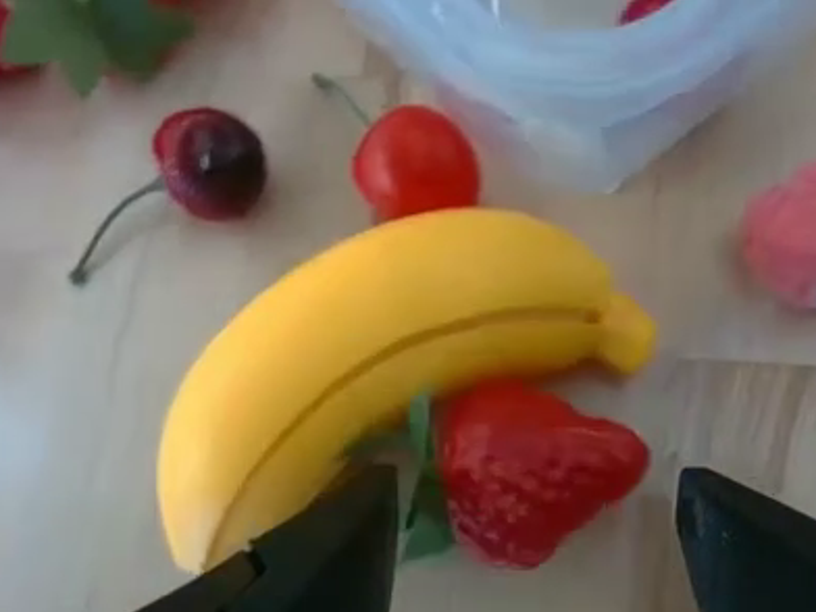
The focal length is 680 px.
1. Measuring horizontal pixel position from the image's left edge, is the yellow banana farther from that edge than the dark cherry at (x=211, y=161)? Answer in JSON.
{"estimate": "yes"}
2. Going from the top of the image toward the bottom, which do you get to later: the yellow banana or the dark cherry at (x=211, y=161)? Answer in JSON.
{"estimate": "the yellow banana"}
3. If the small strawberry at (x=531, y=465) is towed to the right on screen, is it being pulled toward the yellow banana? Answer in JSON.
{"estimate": "no"}
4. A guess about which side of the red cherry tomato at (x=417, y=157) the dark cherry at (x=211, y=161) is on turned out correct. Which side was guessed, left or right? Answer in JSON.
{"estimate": "left"}
